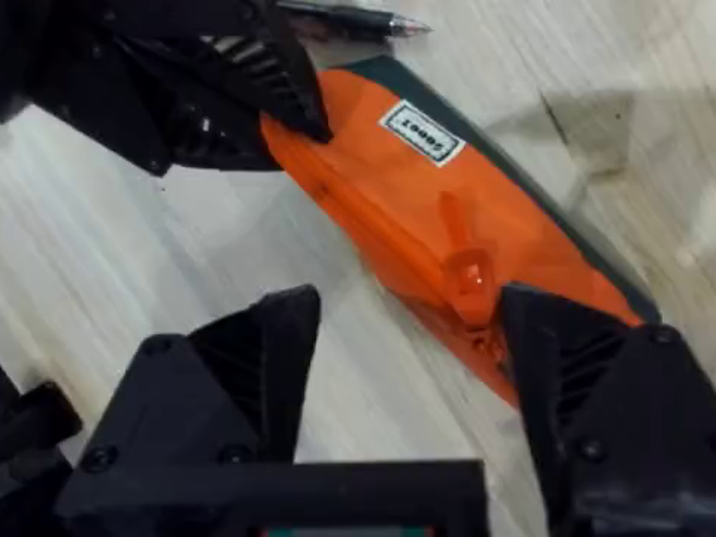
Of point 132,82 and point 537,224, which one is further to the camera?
point 537,224

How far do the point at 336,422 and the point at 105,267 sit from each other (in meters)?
0.191

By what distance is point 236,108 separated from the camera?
22.8 cm

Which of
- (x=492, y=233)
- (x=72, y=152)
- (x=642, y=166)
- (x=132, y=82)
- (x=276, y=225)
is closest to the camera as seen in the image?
(x=132, y=82)

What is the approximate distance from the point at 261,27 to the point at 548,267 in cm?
14.8

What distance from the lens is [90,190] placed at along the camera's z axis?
377mm

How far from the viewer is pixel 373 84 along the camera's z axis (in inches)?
10.33

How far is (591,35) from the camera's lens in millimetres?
252

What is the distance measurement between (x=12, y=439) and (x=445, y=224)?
365 mm

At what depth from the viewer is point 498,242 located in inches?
8.83

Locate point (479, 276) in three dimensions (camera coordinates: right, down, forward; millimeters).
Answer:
(46, 3, 205)

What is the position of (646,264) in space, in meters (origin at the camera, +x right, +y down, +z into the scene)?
(0.149, -0.002, 0.270)

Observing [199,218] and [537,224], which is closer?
[537,224]

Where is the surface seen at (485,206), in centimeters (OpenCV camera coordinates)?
(5.5, -2.7, 23.2)

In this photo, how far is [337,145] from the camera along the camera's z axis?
236 millimetres

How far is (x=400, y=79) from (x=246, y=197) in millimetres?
123

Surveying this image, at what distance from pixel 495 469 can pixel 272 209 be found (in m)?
0.210

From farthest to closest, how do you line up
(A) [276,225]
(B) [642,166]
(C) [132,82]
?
(A) [276,225] → (B) [642,166] → (C) [132,82]

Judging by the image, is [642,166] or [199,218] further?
[199,218]

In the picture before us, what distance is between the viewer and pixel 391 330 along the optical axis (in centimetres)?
33.1

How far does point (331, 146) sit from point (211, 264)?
161mm

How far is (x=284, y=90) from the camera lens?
223 mm

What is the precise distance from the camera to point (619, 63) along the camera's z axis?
0.251 meters
